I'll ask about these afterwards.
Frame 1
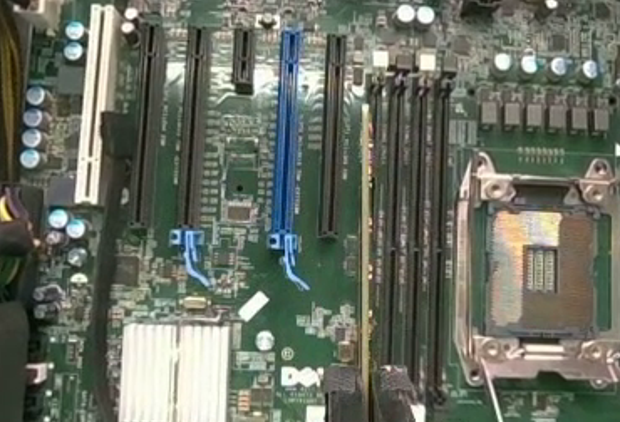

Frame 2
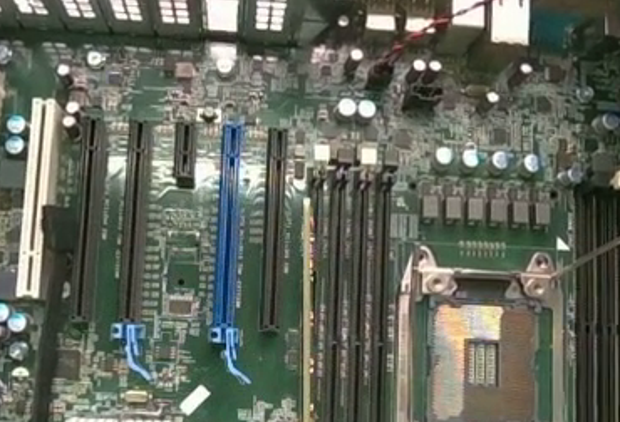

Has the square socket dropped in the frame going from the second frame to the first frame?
no
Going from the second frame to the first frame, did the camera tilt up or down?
down
